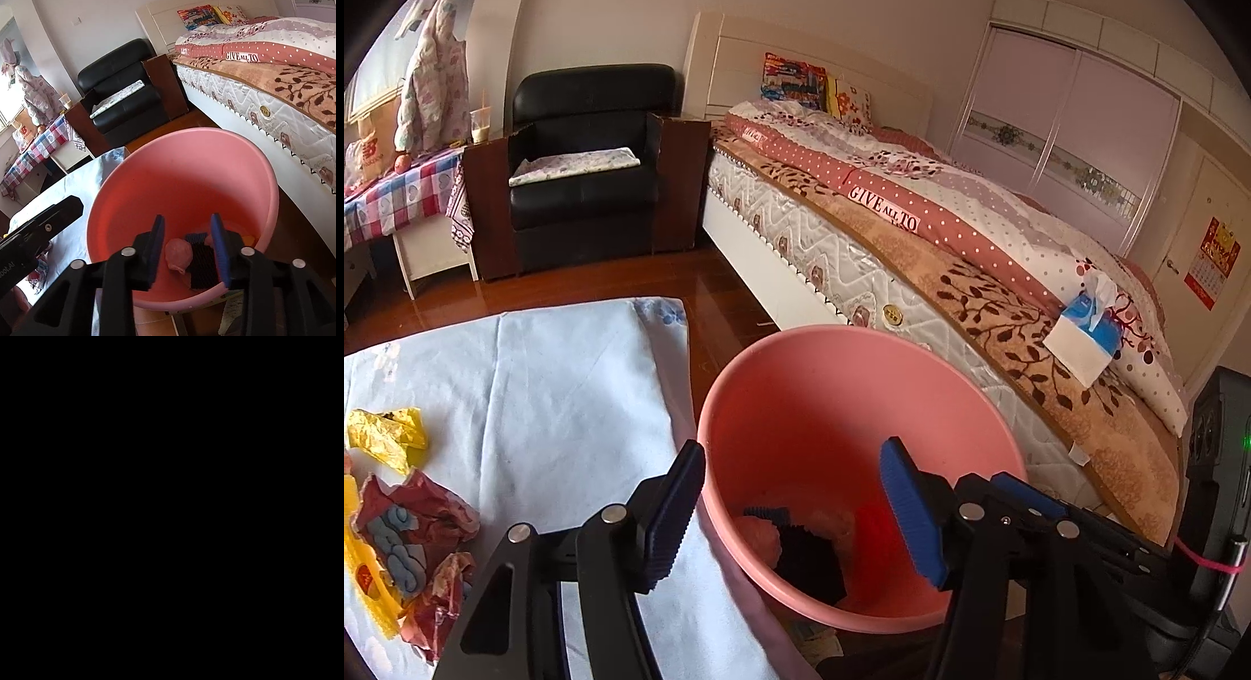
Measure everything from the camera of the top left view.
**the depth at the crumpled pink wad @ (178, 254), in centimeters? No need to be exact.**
31

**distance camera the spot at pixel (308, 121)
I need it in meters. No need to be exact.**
0.28

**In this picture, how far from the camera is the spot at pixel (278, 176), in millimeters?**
529

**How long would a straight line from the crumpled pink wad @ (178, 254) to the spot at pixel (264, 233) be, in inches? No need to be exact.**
9

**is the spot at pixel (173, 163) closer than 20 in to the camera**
Yes.

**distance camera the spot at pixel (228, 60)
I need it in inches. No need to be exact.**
22

